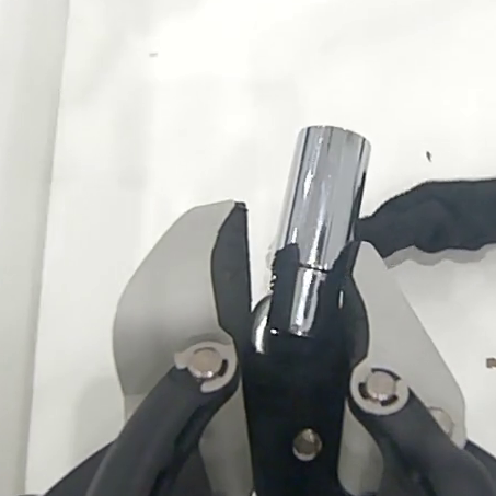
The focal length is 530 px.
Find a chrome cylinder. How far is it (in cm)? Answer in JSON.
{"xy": [330, 193], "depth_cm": 12.3}
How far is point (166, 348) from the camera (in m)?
0.095
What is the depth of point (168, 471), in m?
0.074
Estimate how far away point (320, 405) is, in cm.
11.2
